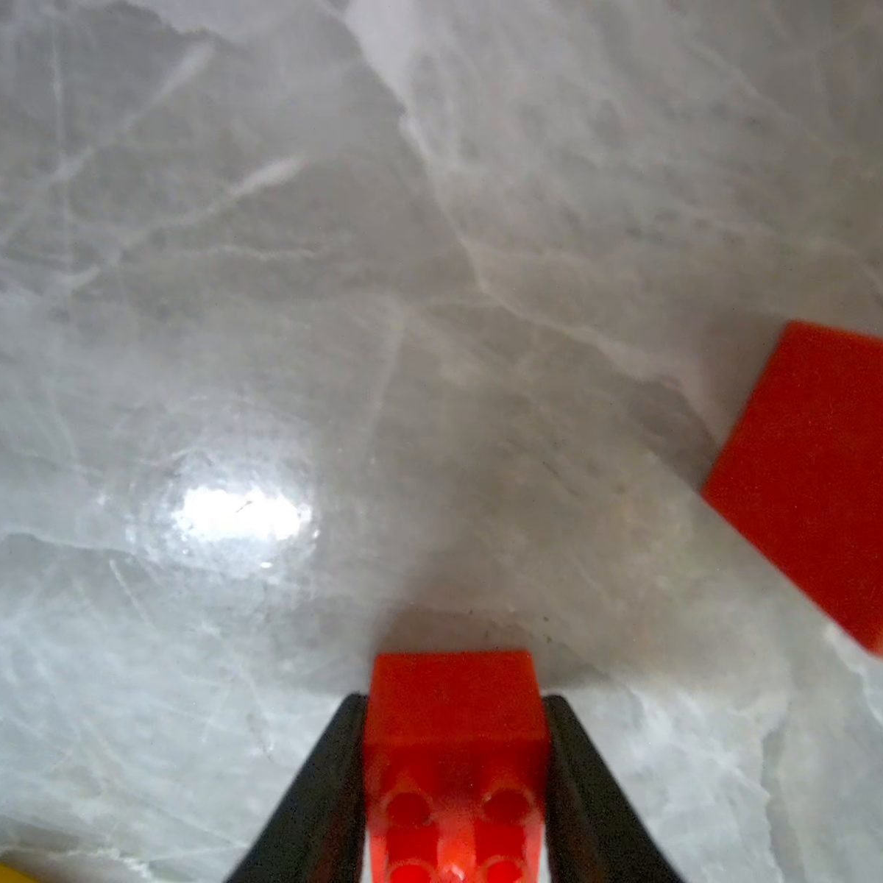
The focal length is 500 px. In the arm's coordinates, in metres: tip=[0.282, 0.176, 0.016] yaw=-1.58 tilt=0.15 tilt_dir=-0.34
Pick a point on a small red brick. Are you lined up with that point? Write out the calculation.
Small red brick: pixel (452, 734)
Spot straight below the gripper: (456, 723)
Gap right in the picture ≈ -0.002 m
Gap up in the picture ≈ 0.010 m (measured parallel to the ground, though from here the point appears below the landing spot)
Picture right, in the arm's axes = (cos(yaw), sin(yaw)) = (cos(-1.58), sin(-1.58)) = (-0.009, -1.000)
Picture up, in the arm's axes = (-sin(yaw), cos(yaw)) = (1.000, -0.009)
Move = gap right × picture right + gap up × picture up = -0.002 × (-0.009, -1.000) + 0.010 × (1.000, -0.009) = (0.010, 0.002) m
Target = tip + move = (0.282, 0.176) + (0.010, 0.002) = (0.292, 0.178) m
Length of the move = √(0.010² + 0.002²) = 0.010 m
Lined up (within 0.02 m)? 0.010 < 0.02, so yes
